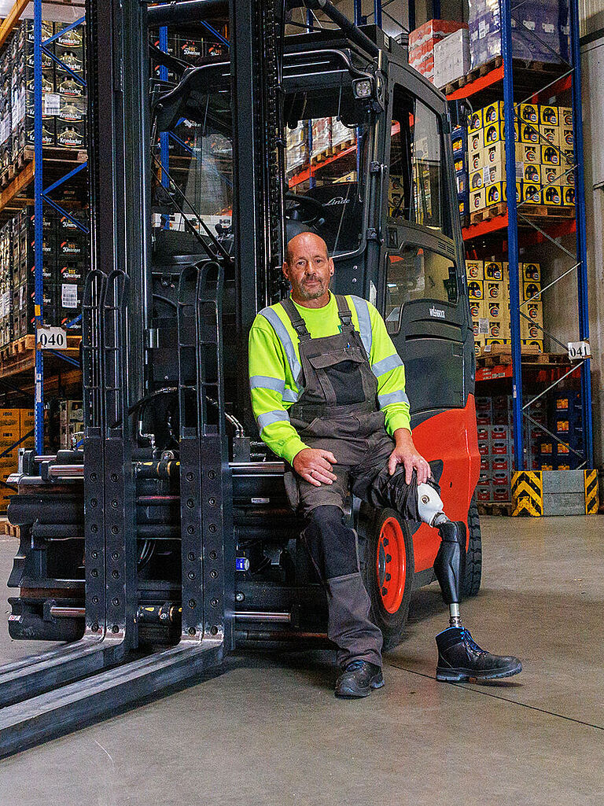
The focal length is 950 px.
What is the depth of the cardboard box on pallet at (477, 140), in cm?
1147.7
